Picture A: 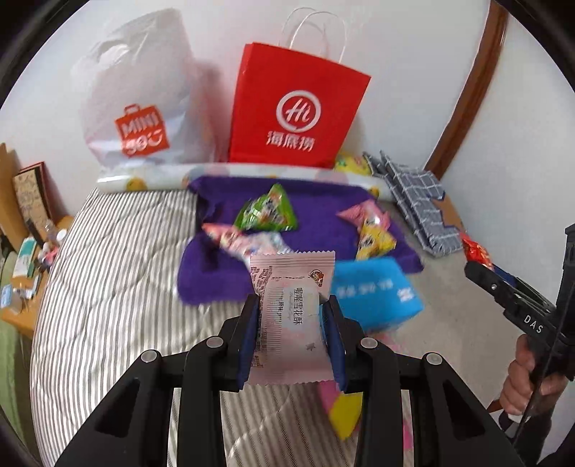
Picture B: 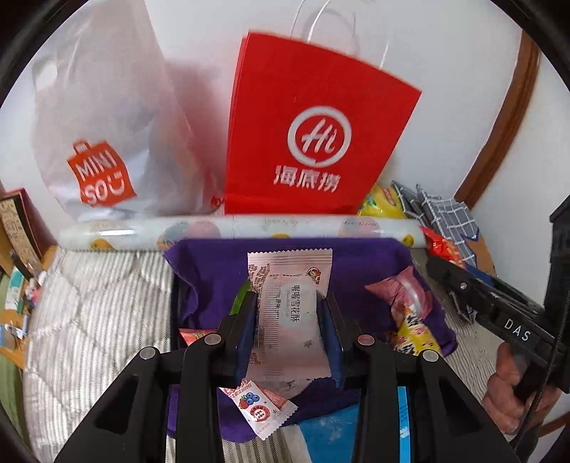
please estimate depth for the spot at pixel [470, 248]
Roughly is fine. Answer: 16 inches
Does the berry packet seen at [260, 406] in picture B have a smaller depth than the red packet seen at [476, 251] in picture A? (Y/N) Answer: Y
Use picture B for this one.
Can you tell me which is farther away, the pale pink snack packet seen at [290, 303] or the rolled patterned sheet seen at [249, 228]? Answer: the rolled patterned sheet
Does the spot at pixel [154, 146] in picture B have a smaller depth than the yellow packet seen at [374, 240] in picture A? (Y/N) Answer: Y
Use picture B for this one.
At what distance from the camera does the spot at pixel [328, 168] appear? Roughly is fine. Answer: 12 inches
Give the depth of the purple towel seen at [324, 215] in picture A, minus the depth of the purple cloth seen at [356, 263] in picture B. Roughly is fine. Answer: 3 inches
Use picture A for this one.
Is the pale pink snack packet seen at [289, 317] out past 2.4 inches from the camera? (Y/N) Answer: Y
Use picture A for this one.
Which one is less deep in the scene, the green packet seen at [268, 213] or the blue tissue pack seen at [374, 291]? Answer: the blue tissue pack
